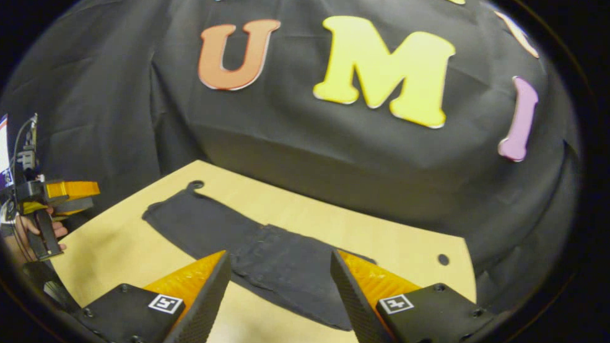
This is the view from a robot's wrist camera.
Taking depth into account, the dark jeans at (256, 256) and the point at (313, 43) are 629 millimetres apart.
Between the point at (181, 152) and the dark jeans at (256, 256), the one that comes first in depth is the dark jeans at (256, 256).
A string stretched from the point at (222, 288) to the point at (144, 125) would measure 796 millimetres.
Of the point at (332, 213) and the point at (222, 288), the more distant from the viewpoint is the point at (332, 213).
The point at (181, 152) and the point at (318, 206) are 561 millimetres apart.
